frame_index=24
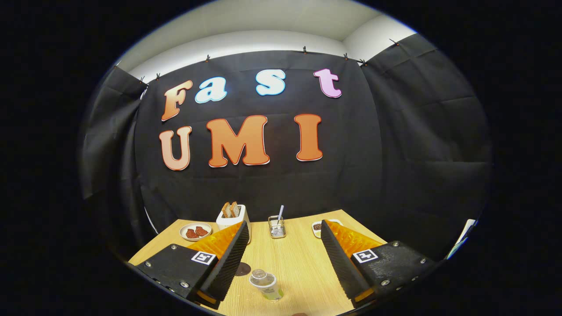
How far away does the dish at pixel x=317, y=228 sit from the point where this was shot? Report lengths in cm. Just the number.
63
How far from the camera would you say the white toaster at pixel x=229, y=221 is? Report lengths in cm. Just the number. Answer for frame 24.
50
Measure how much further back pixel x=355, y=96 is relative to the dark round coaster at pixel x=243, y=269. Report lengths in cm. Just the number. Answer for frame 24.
47
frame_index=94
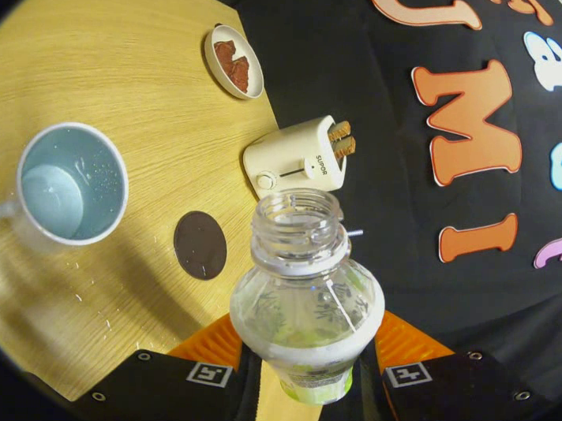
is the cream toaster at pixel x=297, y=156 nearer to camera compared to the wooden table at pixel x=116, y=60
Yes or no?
no
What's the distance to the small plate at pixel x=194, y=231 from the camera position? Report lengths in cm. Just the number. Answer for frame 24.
59
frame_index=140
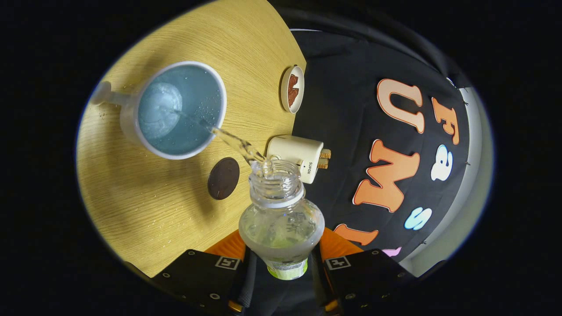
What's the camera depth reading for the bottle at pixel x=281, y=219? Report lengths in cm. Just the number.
9
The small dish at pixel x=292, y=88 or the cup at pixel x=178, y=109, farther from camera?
small dish
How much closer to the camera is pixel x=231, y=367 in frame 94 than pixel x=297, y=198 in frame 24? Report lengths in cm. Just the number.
73
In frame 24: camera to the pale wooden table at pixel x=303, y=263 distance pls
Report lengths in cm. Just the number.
39
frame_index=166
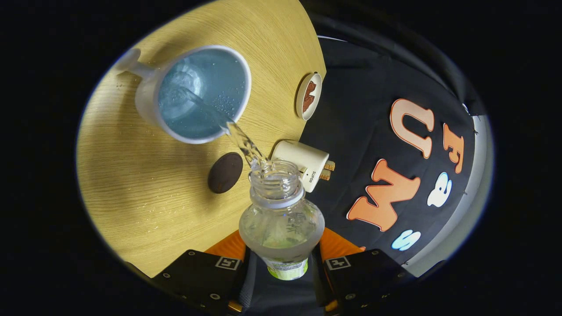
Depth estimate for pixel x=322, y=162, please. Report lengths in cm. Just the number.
39
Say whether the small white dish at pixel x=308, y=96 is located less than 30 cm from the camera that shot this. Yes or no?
no
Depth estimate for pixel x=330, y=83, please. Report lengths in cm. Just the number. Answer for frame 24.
81
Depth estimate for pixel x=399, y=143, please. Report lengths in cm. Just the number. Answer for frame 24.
70
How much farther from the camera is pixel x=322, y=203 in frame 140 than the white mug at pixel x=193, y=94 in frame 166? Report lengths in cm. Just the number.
57
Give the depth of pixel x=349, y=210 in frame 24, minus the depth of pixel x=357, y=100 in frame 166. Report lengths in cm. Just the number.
26
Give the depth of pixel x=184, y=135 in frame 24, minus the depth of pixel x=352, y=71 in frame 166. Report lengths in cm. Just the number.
16
